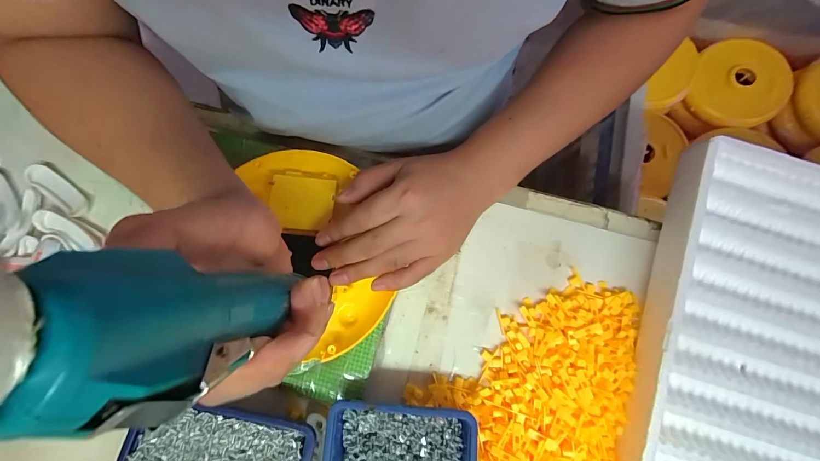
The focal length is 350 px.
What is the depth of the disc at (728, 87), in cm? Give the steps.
Endpoints: (691, 83), (794, 83)
Actual size ≈ 20.8 cm
Size in pixels = 794 - 691 = 103 px
Depth = focal length * actual size / size in pixels = 350 * 20.8 / 103 = 70.7 cm
